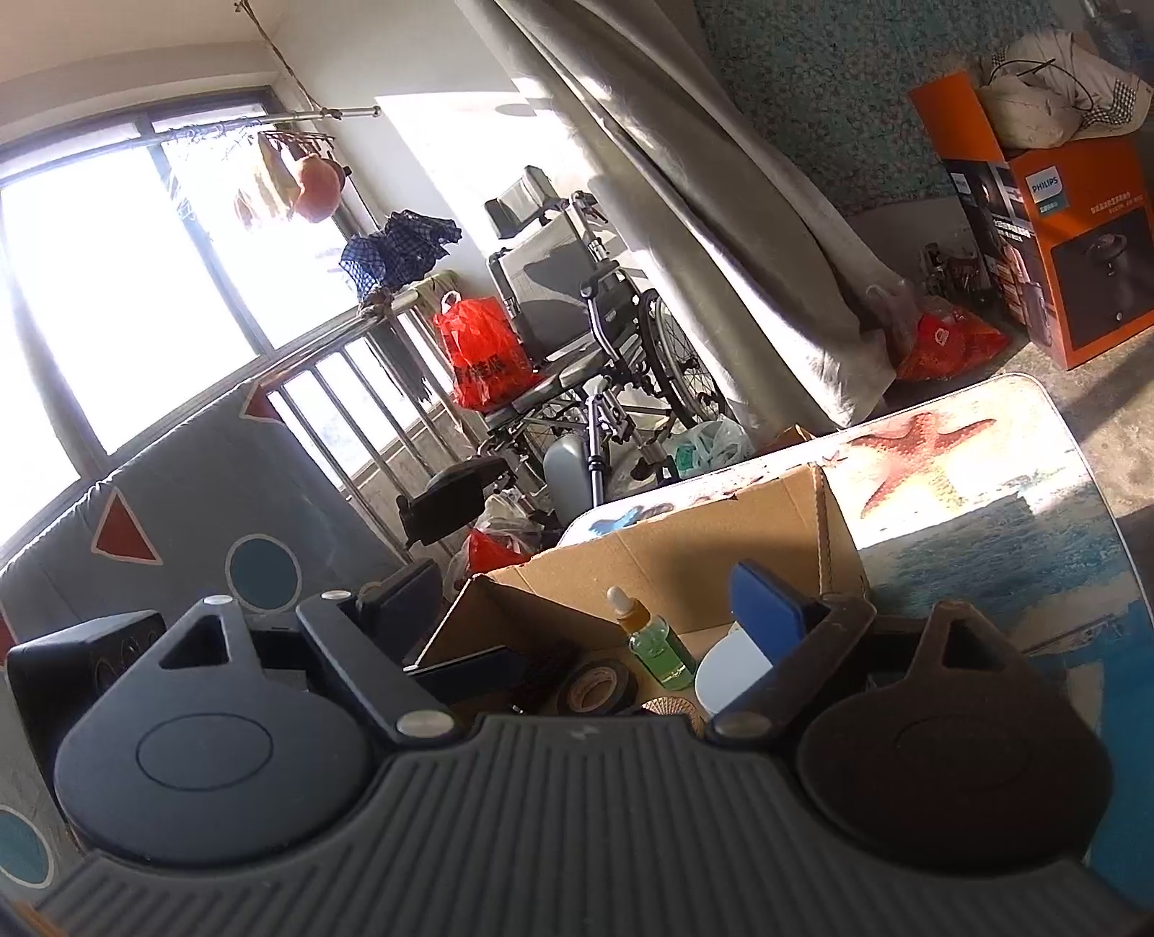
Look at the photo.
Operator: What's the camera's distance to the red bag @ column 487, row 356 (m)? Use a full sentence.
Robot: The red bag @ column 487, row 356 lies at roughly 1.563 m from the camera.
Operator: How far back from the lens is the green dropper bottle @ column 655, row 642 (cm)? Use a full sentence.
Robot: Relative to the camera, the green dropper bottle @ column 655, row 642 sits at a depth of 36.4 cm.
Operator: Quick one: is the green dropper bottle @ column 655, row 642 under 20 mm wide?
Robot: no
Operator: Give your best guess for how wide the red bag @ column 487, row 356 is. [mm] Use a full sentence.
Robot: The span of the red bag @ column 487, row 356 from edge to edge is 212 mm.
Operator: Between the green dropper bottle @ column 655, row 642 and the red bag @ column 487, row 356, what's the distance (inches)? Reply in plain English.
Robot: Straight-line distance, the green dropper bottle @ column 655, row 642 to the red bag @ column 487, row 356: 51.5 in.
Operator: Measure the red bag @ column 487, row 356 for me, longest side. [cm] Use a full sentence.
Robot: The actual length of the red bag @ column 487, row 356 is close to 37.3 cm.
